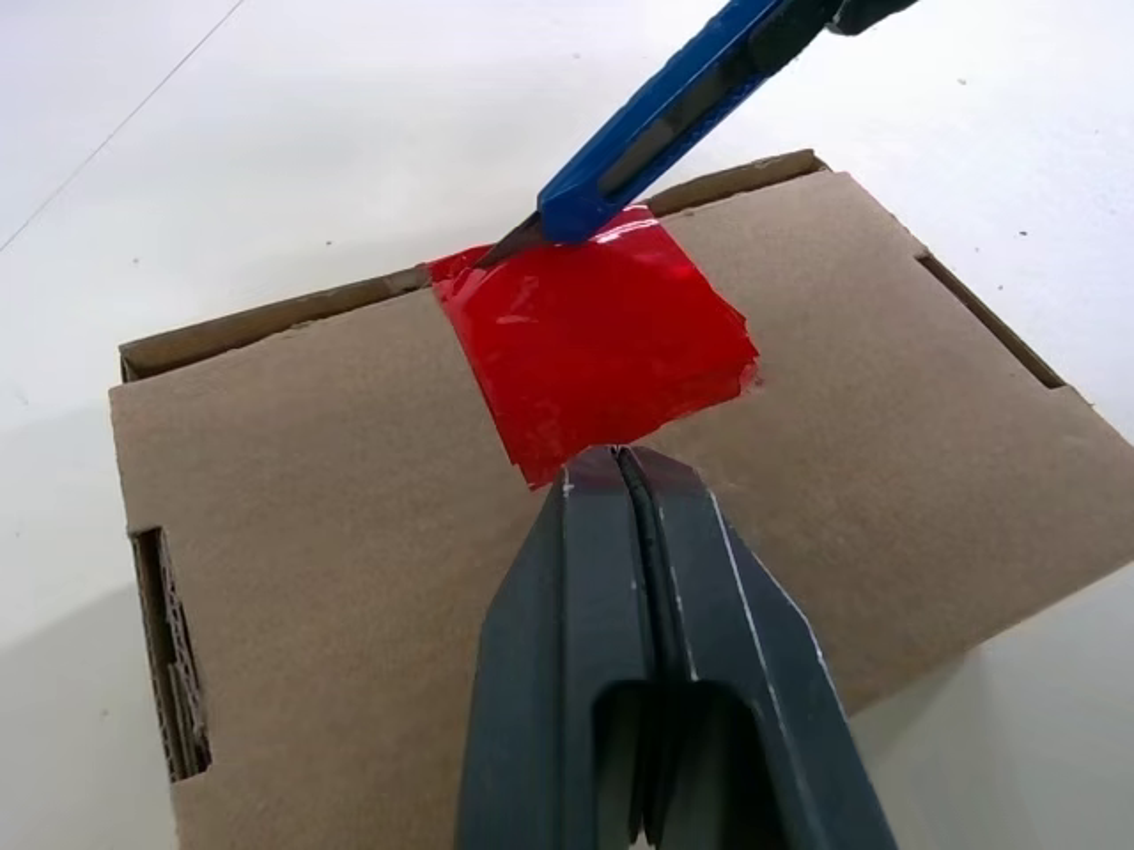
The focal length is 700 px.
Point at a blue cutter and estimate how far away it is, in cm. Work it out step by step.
Position in the image: (753, 36)
Opposite edges: (630, 99), (681, 156)
Apparent size = sqrt((681 - 630)^2 + (156 - 99)^2) = 76 px
Physical size: about 1.4 cm
Distance = focal length * physical size / apparent size = 700 * 1.4 / 76 = 12.9 cm
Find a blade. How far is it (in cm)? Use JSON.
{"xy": [525, 238], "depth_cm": 13.9}
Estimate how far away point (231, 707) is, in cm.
8.9
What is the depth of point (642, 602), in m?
0.062
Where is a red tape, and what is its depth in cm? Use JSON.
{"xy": [596, 340], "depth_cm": 12.4}
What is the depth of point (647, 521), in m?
0.071
